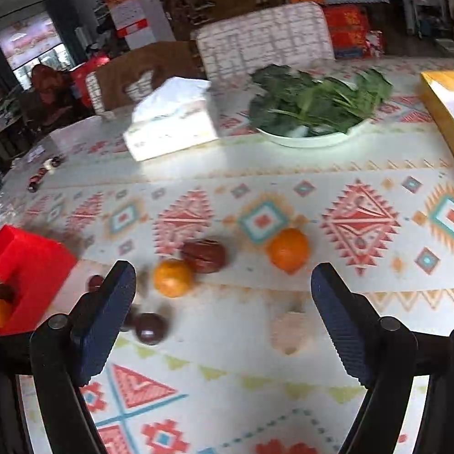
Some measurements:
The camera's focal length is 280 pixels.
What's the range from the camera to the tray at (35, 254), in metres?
0.345
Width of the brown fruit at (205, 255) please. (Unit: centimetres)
2.9
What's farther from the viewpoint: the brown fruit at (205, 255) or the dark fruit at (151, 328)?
brown fruit
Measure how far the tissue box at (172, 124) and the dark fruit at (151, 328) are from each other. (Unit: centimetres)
28.9
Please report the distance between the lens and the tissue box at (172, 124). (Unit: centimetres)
39.6
